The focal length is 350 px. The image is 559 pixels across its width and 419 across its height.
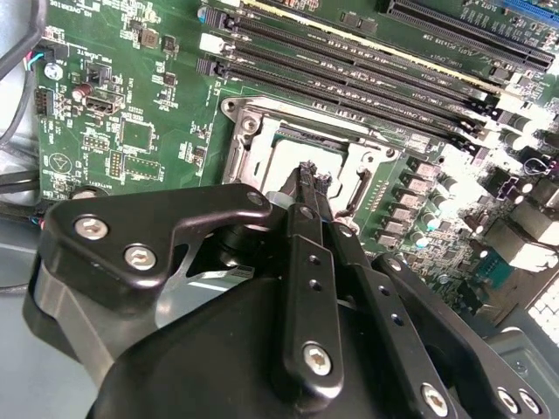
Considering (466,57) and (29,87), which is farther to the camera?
(466,57)

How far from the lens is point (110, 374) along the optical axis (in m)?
0.06

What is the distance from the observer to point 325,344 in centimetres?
7.0

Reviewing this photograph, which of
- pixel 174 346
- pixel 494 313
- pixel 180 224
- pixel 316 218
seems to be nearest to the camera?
pixel 174 346

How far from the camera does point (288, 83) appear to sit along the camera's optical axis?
0.570 ft

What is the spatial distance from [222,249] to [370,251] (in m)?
0.15

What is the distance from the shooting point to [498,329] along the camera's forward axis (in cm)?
23.4

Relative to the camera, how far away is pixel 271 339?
0.07m

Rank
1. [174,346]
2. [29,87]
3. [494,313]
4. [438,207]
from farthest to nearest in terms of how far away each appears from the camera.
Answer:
[494,313], [438,207], [29,87], [174,346]

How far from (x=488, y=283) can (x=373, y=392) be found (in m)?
0.22

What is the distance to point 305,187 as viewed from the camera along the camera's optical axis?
6.13 inches

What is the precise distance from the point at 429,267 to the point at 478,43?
0.15m

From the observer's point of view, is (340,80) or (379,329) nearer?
(379,329)

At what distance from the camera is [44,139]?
187mm

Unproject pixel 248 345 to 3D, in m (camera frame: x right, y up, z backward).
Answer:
(-0.006, -0.029, -0.072)

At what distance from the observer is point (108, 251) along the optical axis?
72 mm

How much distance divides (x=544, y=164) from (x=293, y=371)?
0.654 feet

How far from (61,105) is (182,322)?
0.527 ft

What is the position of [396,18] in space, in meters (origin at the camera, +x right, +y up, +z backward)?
(0.055, 0.089, -0.161)

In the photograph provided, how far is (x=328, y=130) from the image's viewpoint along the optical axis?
0.19m

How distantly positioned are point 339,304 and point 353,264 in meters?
0.02

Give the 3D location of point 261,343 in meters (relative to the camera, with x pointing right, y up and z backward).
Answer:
(-0.004, -0.029, -0.074)
